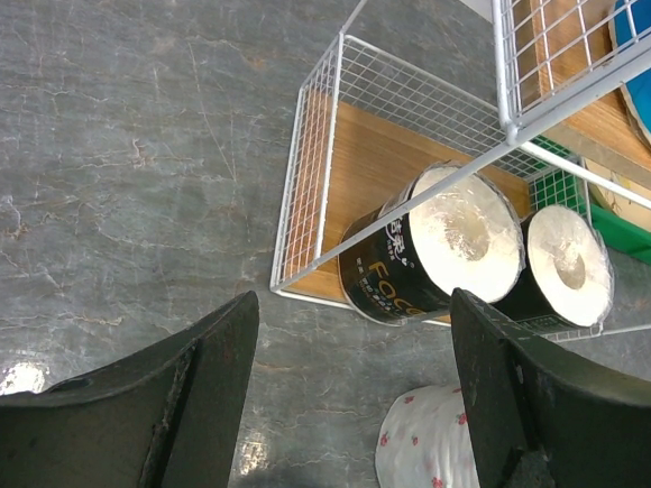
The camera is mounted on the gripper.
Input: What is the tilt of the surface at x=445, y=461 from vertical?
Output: 3°.
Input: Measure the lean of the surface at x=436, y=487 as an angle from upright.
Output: 2°.
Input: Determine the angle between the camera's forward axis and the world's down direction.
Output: 31°.
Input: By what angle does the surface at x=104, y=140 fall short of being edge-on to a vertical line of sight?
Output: 90°.
